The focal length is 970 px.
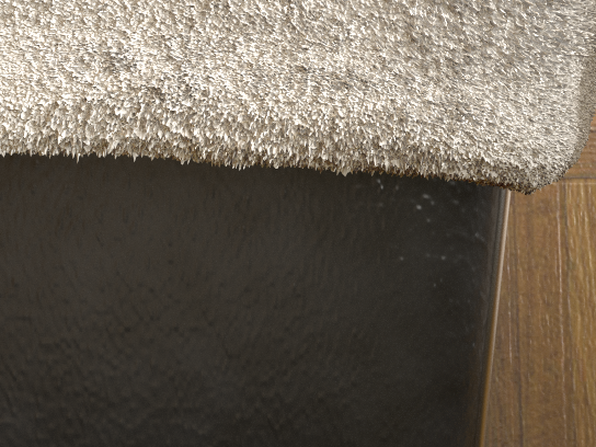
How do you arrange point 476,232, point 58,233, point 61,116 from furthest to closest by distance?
point 476,232 → point 58,233 → point 61,116

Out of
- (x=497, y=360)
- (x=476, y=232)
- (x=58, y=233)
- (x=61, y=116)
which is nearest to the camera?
(x=61, y=116)

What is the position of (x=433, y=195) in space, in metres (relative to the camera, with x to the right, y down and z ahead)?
(0.05, -0.01, 0.36)

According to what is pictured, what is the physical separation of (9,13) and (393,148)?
130mm

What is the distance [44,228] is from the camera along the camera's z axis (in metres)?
0.35

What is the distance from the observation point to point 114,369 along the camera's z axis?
37 centimetres

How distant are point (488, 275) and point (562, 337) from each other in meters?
0.40

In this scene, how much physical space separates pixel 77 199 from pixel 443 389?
0.16 m

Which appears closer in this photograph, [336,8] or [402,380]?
[336,8]

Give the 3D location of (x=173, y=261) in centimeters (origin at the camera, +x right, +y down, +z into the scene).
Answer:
(-5, 1, 36)

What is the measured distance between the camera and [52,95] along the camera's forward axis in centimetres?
30

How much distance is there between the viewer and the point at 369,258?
1.19ft

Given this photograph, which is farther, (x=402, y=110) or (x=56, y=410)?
(x=56, y=410)

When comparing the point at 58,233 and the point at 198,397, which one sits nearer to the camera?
the point at 58,233

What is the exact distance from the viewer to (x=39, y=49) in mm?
292

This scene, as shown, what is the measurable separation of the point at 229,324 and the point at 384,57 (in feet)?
0.40

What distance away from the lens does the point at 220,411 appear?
39 centimetres

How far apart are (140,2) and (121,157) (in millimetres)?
65

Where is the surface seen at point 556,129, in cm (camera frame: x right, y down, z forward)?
(9, -3, 33)

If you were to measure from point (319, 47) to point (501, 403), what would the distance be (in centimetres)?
51

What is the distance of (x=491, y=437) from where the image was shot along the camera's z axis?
757 millimetres

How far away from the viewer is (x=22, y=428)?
1.25 feet

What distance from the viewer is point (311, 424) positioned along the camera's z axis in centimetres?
39
